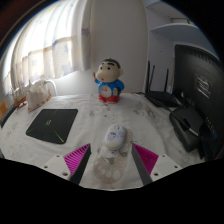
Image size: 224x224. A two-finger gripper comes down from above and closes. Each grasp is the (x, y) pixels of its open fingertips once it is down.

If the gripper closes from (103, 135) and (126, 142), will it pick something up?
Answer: Yes

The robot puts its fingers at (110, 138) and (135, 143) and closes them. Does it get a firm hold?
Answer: No

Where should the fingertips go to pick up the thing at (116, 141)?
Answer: [[104, 133], [127, 139]]

